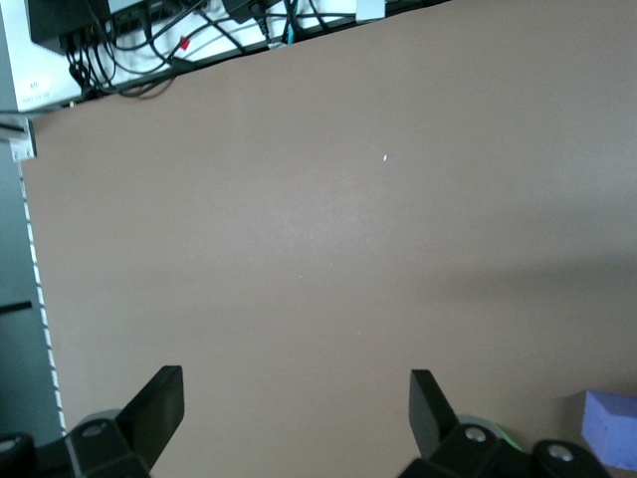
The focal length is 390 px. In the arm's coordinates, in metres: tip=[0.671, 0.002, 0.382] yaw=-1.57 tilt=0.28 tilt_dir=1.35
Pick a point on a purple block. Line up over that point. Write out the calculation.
Purple block: at (609, 427)
Where the gripper would land: (391, 279)
Offset right in the image ~ 0.241 m
Offset up in the image ~ -0.152 m
Image right, in the arm's axes = (cos(yaw), sin(yaw)) = (cos(-1.57), sin(-1.57)) = (0.001, -1.000)
Image up, in the arm's axes = (-sin(yaw), cos(yaw)) = (1.000, 0.001)
Move = offset right * image right + offset up * image up = 0.241 * (0.001, -1.000) + (-0.152) * (1.000, 0.001) = (-0.152, -0.241) m
New position = tip + move = (0.671, 0.002) + (-0.152, -0.241) = (0.519, -0.239) m
Distance to move = sqrt((-0.152)**2 + (-0.241)**2) = 0.285 m
Lined up before moving (within 0.02 m)? 0.285 >= 0.02, so no
